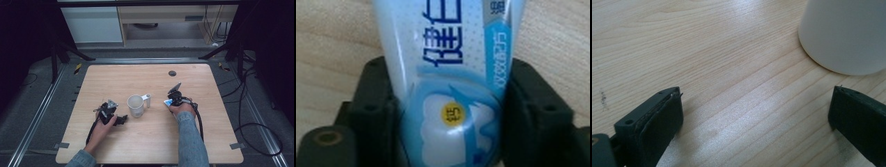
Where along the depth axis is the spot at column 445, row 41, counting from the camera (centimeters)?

7.9 cm

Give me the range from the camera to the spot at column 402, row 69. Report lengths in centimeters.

7.9 cm

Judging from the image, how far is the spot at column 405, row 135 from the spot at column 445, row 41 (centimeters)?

2.4 cm

